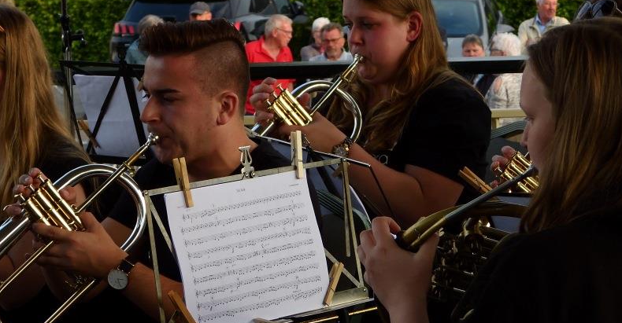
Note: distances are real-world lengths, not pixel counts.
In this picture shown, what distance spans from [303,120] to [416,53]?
47 cm

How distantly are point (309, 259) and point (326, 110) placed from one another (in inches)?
54.0

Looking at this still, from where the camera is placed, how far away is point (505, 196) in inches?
110

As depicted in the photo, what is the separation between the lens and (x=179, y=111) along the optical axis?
8.74ft

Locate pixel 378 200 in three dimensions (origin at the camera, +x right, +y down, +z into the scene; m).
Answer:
(0.21, 0.12, 3.16)

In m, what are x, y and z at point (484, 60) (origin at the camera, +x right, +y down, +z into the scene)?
(0.74, -0.43, 4.43)

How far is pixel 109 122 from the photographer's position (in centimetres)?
393

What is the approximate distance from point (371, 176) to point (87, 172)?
2.87ft

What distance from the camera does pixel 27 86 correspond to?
317 centimetres

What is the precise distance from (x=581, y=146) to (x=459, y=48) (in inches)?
367

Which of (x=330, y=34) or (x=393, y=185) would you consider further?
(x=330, y=34)

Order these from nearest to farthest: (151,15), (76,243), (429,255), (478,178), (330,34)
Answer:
(429,255) → (76,243) → (478,178) → (330,34) → (151,15)

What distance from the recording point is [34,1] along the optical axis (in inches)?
608

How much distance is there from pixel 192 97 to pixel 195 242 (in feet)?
2.11

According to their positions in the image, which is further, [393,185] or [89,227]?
[393,185]

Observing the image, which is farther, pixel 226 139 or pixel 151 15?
pixel 151 15

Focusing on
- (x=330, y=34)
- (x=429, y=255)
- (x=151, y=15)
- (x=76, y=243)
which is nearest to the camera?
(x=429, y=255)

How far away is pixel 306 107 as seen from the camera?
11.0 feet

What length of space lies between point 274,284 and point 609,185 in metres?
0.81

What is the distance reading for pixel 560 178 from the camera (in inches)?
66.7

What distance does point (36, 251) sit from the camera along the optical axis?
2472 mm

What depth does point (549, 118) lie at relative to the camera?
177cm

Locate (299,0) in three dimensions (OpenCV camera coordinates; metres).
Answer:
(-0.17, -2.43, 15.57)
